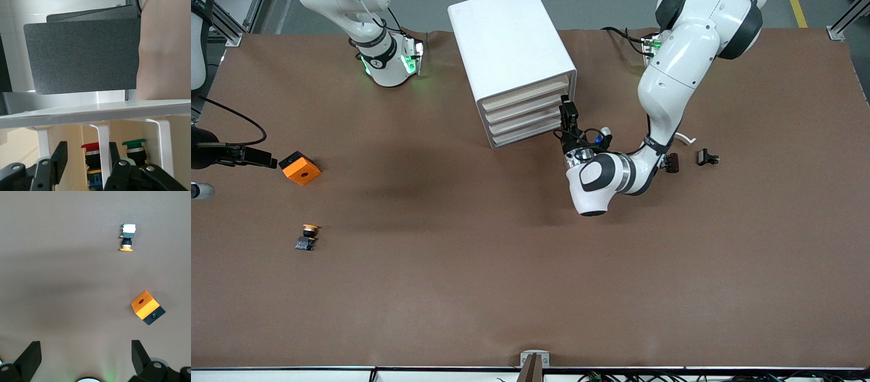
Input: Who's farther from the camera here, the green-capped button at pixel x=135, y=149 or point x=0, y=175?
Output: the green-capped button at pixel x=135, y=149
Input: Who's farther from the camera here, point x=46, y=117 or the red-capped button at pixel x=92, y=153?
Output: the red-capped button at pixel x=92, y=153
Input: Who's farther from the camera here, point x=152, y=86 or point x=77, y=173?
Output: point x=152, y=86
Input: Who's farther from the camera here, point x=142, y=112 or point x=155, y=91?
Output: point x=155, y=91
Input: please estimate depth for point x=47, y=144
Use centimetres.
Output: roughly 16.7 centimetres
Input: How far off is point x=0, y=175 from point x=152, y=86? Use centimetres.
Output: roughly 41.7 centimetres
